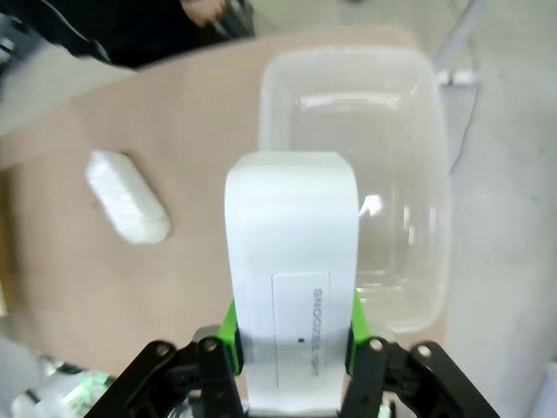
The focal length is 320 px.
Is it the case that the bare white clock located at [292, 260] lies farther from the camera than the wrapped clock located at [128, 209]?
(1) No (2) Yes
(1)
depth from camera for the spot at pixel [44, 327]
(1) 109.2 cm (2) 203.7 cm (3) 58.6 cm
(3)
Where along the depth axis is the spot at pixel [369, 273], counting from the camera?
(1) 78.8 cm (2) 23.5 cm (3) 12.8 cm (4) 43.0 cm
(4)
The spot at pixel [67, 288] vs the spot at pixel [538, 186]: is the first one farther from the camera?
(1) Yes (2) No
(2)
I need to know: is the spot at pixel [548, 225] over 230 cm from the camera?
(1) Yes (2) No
(2)
